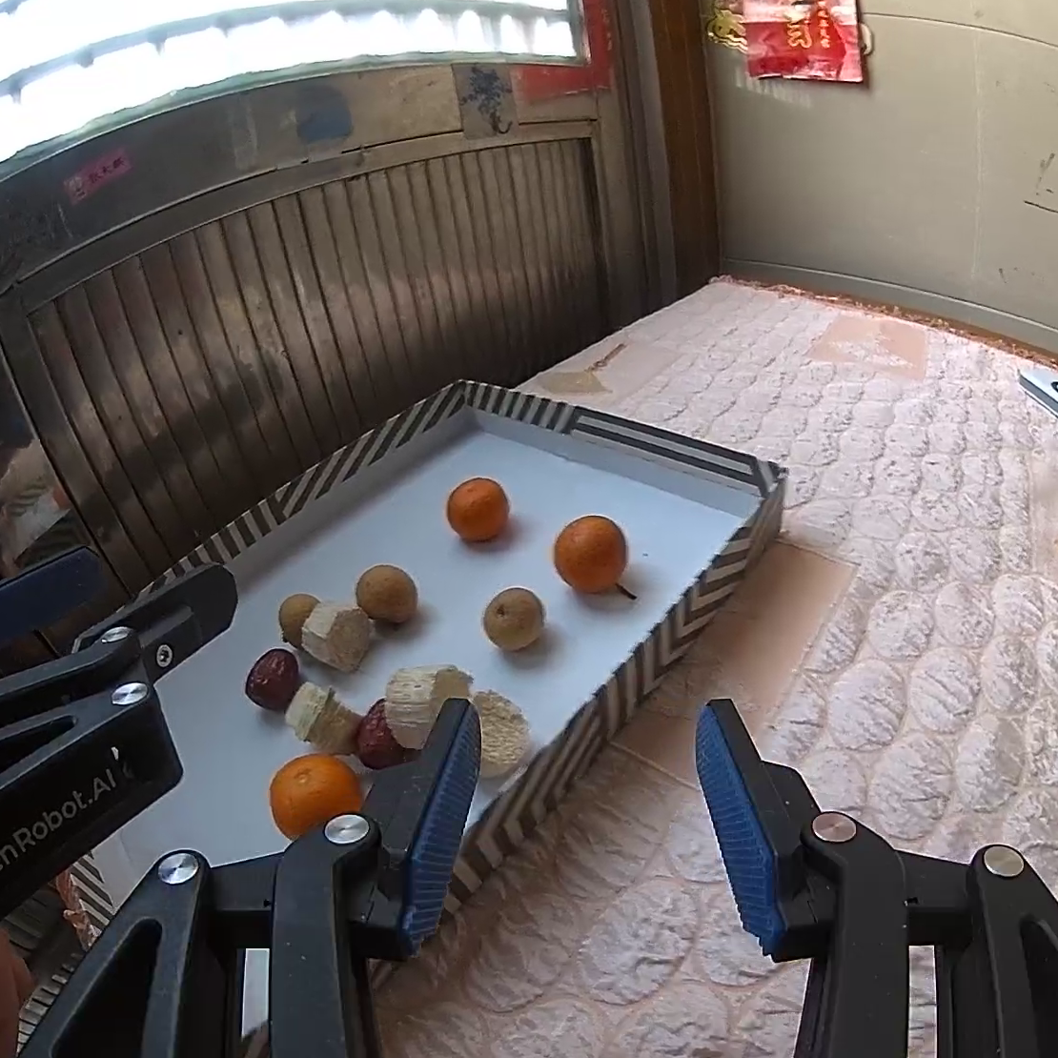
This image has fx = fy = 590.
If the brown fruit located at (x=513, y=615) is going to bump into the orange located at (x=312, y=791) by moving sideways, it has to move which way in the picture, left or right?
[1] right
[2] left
[2] left

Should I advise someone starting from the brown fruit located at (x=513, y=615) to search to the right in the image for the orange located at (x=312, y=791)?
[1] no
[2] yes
[1] no

